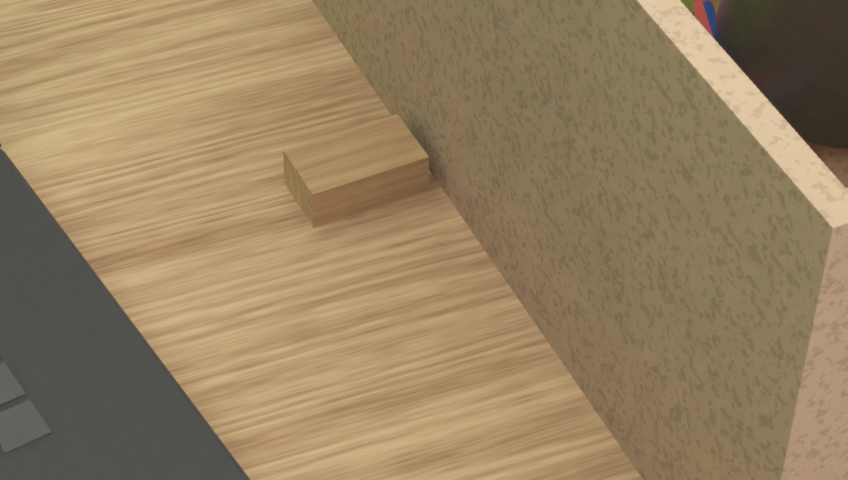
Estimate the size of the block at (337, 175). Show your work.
True size ~ 5.0 cm
Edge pixels: (290, 191), (422, 148)
Size in the image = sqrt((422 - 290)**2 + (191 - 148)**2) = 139 px
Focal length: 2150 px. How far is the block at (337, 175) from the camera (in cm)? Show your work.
Depth = focal length * true size / size in the image = 2150 * 5.0 / 139 = 77.3 cm
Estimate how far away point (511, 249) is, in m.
0.73
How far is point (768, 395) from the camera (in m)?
0.59
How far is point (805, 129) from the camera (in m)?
0.78
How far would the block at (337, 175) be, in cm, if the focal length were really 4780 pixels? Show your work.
Depth = focal length * true size / size in the image = 4780 * 5.0 / 139 = 171.9 cm
